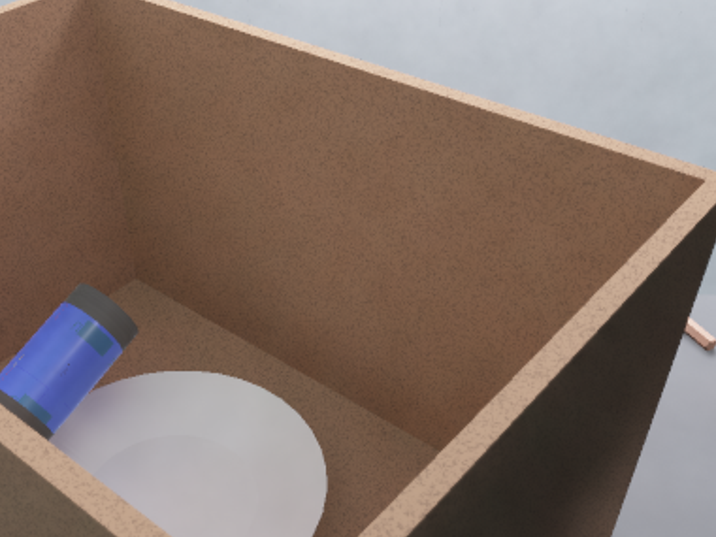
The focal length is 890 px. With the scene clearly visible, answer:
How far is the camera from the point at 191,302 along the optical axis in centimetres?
61.7

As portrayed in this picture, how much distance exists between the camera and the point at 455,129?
1.343ft

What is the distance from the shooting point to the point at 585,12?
0.886 metres

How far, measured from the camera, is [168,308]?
62.3 cm

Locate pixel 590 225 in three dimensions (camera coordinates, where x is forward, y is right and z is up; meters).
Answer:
(0.389, 0.097, 0.018)

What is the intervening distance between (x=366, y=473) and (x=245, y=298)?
5.62 inches

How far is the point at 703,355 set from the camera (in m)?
0.605

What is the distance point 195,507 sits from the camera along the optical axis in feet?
1.556

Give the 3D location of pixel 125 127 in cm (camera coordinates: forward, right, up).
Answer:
(56.7, -15.0, 9.1)

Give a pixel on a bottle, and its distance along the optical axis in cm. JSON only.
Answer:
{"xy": [65, 360], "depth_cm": 46.6}

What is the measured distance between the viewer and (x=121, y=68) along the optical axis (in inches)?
21.30

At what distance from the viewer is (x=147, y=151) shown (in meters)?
0.564
